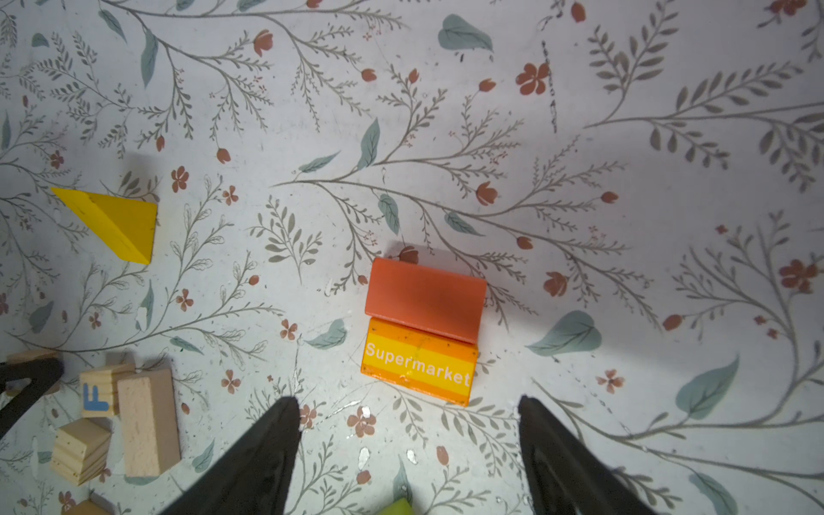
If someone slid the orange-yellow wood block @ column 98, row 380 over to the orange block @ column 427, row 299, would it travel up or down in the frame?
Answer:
up
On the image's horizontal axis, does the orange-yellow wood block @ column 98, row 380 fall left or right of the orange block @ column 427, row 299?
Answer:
left
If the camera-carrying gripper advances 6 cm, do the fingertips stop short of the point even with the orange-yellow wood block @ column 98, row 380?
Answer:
yes
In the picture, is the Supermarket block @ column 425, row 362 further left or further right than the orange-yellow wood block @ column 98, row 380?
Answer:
right
